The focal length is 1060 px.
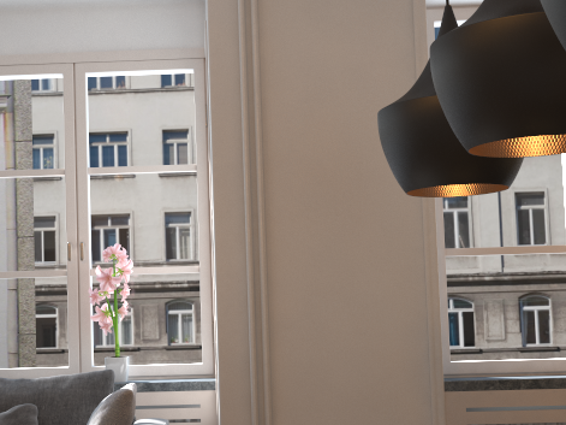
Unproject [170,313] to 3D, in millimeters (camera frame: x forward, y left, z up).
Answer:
(58773, 6286, -5626)

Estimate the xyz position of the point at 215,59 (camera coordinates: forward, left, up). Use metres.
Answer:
(4.63, 0.29, 0.66)

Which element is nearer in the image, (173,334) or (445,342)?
(445,342)

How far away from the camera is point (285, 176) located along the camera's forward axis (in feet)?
15.1

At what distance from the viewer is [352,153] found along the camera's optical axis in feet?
15.2

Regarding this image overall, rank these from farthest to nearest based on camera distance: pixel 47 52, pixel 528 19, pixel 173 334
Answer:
pixel 173 334
pixel 47 52
pixel 528 19

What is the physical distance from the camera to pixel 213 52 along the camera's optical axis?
15.2ft

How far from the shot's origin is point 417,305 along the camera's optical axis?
4.57 metres

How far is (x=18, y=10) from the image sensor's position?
18.2ft

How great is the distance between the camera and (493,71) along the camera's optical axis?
2.15 metres

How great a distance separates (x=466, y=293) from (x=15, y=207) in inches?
998

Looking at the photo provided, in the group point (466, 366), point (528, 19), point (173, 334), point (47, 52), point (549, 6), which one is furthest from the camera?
point (173, 334)

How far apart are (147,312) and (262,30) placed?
5513 centimetres

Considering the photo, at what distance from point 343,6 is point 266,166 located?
774mm

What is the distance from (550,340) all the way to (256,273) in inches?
1891

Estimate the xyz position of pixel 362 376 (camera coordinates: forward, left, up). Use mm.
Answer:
(4526, -331, -691)

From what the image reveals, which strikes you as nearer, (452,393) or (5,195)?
(452,393)

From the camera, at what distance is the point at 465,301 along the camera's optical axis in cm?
5165

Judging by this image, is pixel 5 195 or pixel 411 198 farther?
pixel 5 195

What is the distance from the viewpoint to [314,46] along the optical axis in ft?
15.3

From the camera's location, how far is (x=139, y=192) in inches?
2359

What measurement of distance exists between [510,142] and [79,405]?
284cm

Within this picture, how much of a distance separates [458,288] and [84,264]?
156 ft
